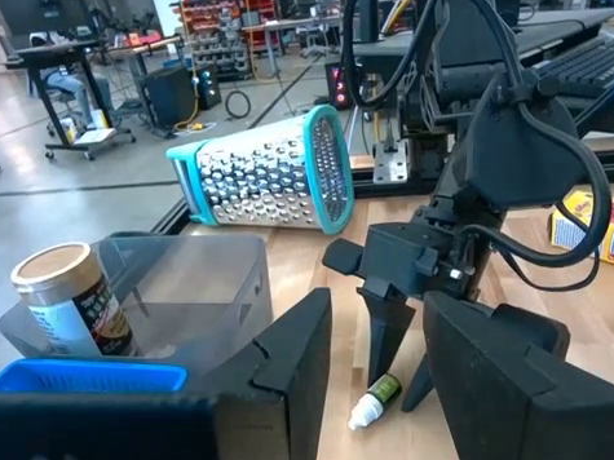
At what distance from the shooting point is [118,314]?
1.256 feet

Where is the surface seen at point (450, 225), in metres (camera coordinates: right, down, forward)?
(0.100, -0.003, 0.285)

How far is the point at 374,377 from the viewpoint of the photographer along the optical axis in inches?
12.45

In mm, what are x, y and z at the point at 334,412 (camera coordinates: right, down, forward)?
(21, 139, 316)

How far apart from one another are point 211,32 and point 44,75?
1866mm

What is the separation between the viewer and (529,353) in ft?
0.221

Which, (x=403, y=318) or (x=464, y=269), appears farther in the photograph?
(x=403, y=318)

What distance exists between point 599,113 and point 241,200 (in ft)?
1.569

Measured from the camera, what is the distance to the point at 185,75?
4358 mm

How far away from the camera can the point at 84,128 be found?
398.6cm

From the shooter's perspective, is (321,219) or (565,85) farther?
(565,85)

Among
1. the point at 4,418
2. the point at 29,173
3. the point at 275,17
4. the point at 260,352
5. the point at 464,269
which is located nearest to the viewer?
the point at 4,418

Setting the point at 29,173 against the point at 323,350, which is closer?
the point at 323,350

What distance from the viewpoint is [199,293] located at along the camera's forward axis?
18.09 inches

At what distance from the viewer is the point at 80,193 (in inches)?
127.12

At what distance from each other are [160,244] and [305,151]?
18.2 centimetres

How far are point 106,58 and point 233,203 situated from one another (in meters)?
4.166

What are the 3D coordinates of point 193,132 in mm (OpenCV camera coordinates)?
(-1078, -933, 4103)

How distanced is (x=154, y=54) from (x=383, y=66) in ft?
14.009

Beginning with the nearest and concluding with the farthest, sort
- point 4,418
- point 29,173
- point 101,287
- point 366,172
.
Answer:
point 4,418
point 101,287
point 366,172
point 29,173

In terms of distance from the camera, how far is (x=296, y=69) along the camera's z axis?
17.255 ft

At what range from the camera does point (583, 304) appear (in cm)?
36.4

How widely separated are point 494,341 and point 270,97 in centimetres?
481.9
